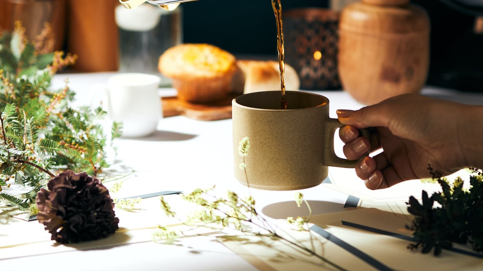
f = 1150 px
[INFO] required jaw opening for the beige ceramic mug: 0.1 meters
[INFO] farther from camera (the wooden lidded jar vs the beige ceramic mug): The wooden lidded jar
[INFO] depth reading for the orange pillar candle seen at (94, 6): 1.6 meters
